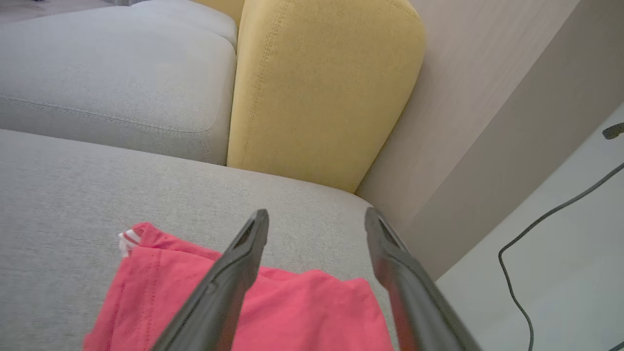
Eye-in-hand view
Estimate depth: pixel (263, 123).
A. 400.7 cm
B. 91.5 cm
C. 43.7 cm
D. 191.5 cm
C
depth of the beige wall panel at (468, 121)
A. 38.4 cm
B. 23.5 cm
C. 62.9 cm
A
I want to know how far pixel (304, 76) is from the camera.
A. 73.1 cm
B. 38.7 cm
B
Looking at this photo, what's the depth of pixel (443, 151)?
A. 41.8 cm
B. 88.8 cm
A
